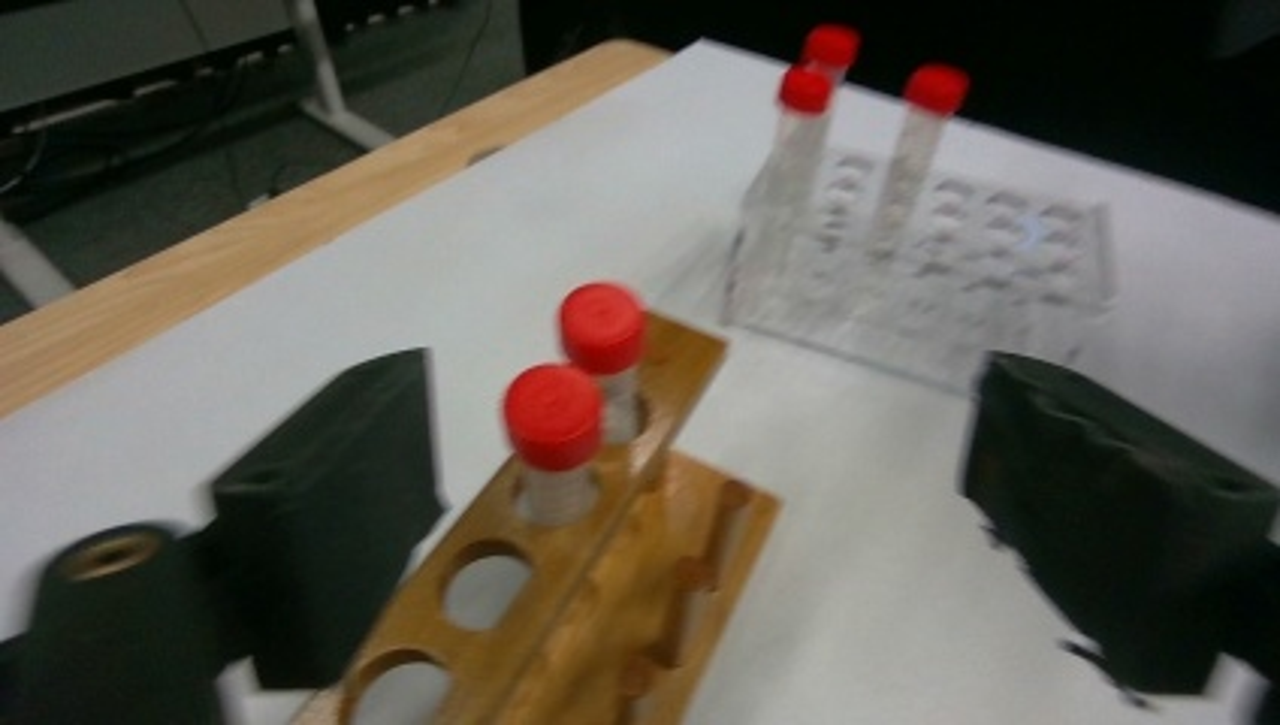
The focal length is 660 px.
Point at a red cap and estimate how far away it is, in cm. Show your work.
Location: (553, 403)
Edge pixels: (553, 367), (553, 469)
Span in the image = 469 − 367 = 102 px
Physical span ≈ 2.1 cm
Depth = focal length × physical span ÷ span in the image = 660 × 2.1 ÷ 102 = 13.6 cm
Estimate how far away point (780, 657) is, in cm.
22.8
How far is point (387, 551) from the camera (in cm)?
8.0
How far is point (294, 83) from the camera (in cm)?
187.2
